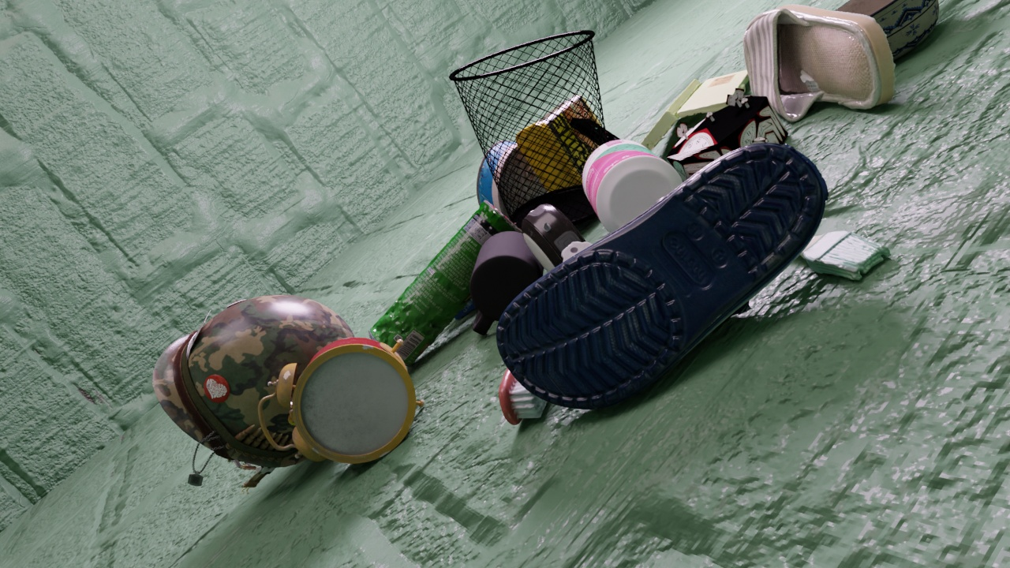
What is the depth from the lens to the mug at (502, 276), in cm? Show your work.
Edges: (538, 261), (473, 329)
True size across the view ≈ 10.7 cm
Size in the image = √((538 - 473)² + (329 - 261)²) = 94 px
Focal length ≈ 720 px
Depth = focal length · true size / size in the image = 720 · 10.7 / 94 = 82.0 cm
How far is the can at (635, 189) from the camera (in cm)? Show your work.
Edges: (597, 216), (669, 163)
True size across the view ≈ 9.7 cm
Size in the image = √((669 - 597)² + (216 - 163)²) = 89 px
Depth = focal length · true size / size in the image = 720 · 9.7 / 89 = 78.5 cm
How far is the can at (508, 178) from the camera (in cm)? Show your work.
Edges: (487, 151), (526, 212)
True size across the view ≈ 11.2 cm
Size in the image = √((526 - 487)² + (212 - 151)²) = 72 px
Depth = focal length · true size / size in the image = 720 · 11.2 / 72 = 112.0 cm
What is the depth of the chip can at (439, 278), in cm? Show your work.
Edges: (504, 215), (387, 345)
True size across the view ≈ 21.6 cm
Size in the image = √((504 - 387)² + (345 - 215)²) = 175 px
Depth = focal length · true size / size in the image = 720 · 21.6 / 175 = 88.9 cm
